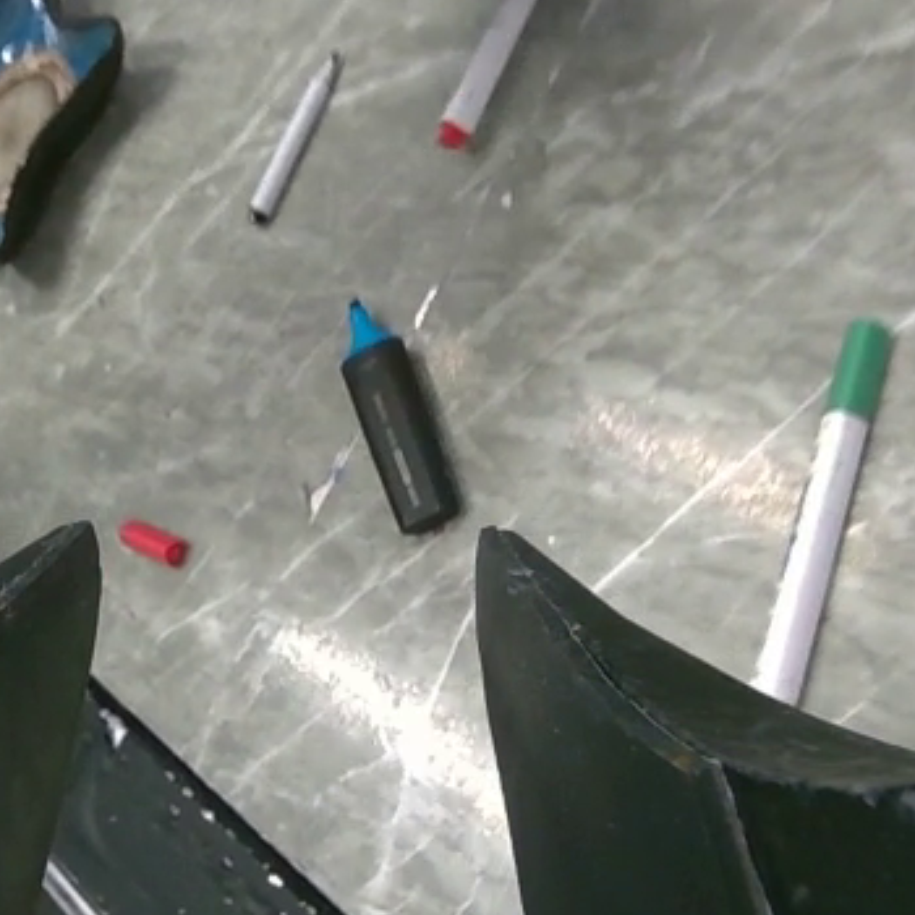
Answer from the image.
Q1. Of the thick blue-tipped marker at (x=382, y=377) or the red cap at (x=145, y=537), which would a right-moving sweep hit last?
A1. The thick blue-tipped marker

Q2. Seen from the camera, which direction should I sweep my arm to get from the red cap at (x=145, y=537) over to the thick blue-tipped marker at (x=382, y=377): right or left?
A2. Right

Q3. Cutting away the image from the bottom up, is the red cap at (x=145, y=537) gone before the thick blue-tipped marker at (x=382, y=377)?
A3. Yes

